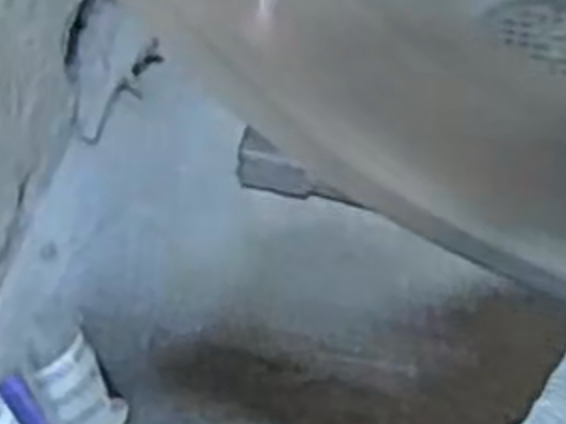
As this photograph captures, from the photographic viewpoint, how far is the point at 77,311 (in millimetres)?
984

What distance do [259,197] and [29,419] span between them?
27.7 centimetres

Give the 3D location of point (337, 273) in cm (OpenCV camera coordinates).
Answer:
(4.8, 5.4, 97.6)

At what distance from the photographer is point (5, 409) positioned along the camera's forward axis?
90.6 cm

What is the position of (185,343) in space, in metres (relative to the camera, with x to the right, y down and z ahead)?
(-0.084, 0.113, 0.953)

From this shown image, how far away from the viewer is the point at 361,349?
94.5 cm

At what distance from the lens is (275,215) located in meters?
1.00

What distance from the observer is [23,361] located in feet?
3.14

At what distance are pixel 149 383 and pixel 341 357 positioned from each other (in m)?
0.16

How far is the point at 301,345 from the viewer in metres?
0.95

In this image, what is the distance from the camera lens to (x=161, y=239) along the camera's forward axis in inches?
39.69

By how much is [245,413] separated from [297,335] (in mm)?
82

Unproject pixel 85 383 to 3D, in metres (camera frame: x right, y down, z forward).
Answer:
(-0.164, 0.142, 0.925)

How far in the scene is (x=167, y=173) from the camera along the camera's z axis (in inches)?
40.59

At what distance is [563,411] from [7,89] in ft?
2.22

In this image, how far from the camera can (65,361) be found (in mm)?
941
